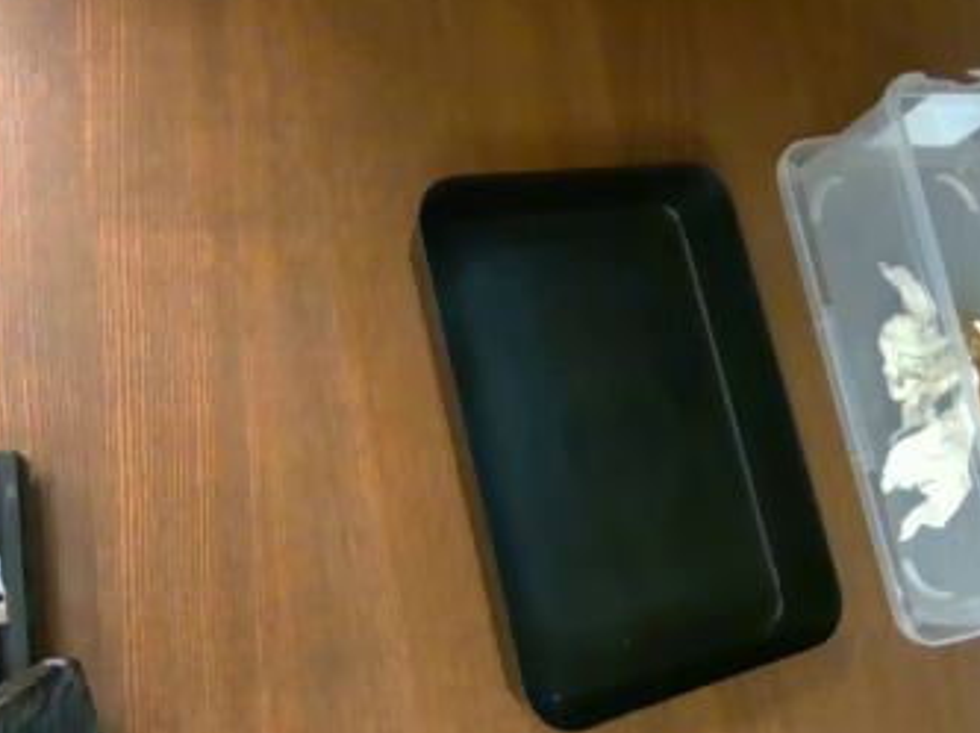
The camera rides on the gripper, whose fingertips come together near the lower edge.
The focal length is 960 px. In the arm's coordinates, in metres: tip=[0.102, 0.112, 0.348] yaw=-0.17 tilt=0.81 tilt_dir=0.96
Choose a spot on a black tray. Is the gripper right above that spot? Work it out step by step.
Black tray: at (631, 457)
Where the gripper would land: (229, 633)
Error right in the picture ≈ 0.201 m
Error up in the picture ≈ 0.093 m
Picture right, in the arm's axes = (cos(yaw), sin(yaw)) = (cos(-0.17), sin(-0.17)) = (0.986, -0.169)
Picture up, in the arm's axes = (-sin(yaw), cos(yaw)) = (0.169, 0.986)
Move = error right × picture right + error up × picture up = 0.201 × (0.986, -0.169) + 0.093 × (0.169, 0.986) = (0.214, 0.058) m
Goal = tip + move = (0.102, 0.112) + (0.214, 0.058) = (0.316, 0.170) m
Length of the move = √(0.214² + 0.058²) = 0.222 m
Lined up (within 0.02 m)? 0.222 ≥ 0.02, so no
